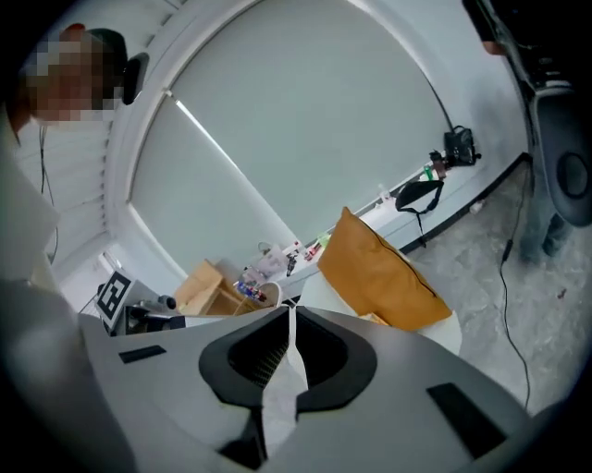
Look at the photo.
Which is more close to camera, the surface at (354, 304) or the surface at (376, 166)?

The surface at (354, 304)

How far are the surface at (365, 195) and the surface at (352, 179) from each other? Round it. Spell it out.

Seven inches

Could you estimate how far the surface at (365, 195) is from the camera? Round it. Spell it out.

Thirty-nine inches

